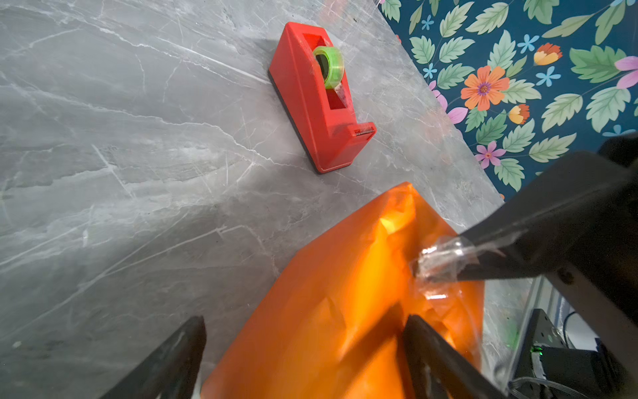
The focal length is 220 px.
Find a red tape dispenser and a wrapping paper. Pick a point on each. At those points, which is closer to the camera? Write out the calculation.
Red tape dispenser: at (306, 71), depth ≈ 24.4 cm
Wrapping paper: at (317, 344), depth ≈ 7.9 cm
Comparison: 7.9 < 24.4
Closer: wrapping paper
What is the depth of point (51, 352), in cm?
13.0
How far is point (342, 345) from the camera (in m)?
0.077
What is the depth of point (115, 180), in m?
0.175
